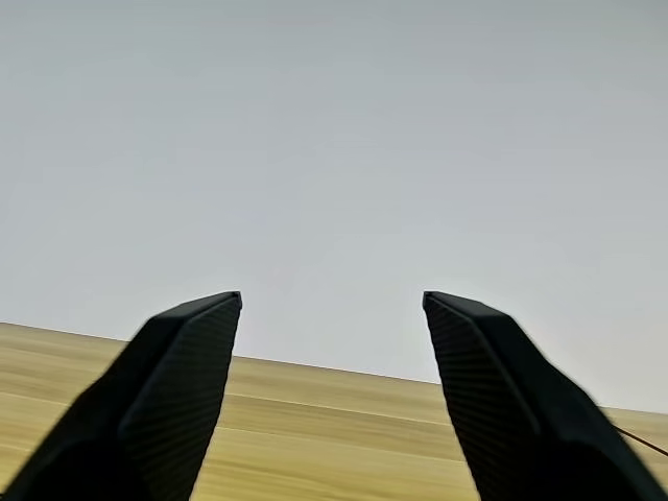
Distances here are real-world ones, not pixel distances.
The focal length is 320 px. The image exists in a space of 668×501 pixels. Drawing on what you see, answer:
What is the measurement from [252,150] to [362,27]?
1.197ft

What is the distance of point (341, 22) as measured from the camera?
27.68 inches

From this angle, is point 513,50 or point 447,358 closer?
point 447,358

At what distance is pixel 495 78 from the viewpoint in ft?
2.252

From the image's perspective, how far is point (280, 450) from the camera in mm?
417

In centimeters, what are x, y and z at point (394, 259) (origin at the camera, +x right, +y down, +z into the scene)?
(14.0, -2.6, 74.2)

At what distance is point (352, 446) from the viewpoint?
1.452ft

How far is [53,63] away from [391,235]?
92.0 cm

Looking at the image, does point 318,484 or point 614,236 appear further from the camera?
point 614,236

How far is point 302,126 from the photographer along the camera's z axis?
0.740 m

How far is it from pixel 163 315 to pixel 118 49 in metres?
0.977

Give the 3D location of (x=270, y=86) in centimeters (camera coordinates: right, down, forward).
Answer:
(-14.7, -42.8, 73.7)

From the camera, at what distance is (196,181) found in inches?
30.38

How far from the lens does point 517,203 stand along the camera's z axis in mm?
703

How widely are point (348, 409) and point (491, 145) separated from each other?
2.059 ft

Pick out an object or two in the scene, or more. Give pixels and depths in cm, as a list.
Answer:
- plain pale grey wall (334, 124): 73.3 cm

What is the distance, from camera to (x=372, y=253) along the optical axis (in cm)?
74.5

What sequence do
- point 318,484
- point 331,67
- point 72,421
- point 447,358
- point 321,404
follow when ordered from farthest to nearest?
point 331,67, point 321,404, point 318,484, point 447,358, point 72,421
